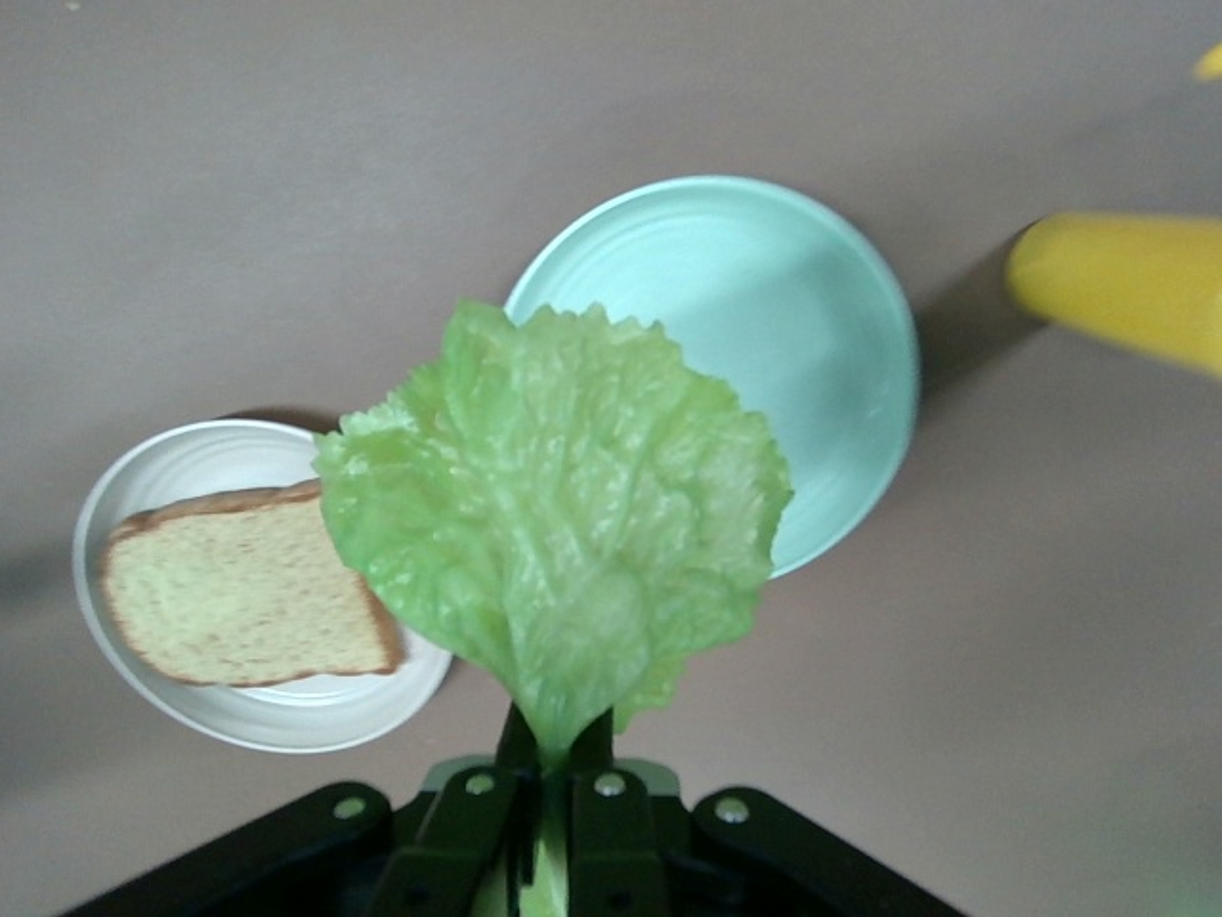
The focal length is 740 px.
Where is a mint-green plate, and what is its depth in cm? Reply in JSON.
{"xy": [778, 300], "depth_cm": 34.8}
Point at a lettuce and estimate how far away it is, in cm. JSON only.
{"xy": [562, 501], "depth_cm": 14.3}
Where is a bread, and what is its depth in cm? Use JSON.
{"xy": [231, 591], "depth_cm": 38.4}
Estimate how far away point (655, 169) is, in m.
0.335
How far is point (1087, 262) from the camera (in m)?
0.283
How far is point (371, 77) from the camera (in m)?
0.325
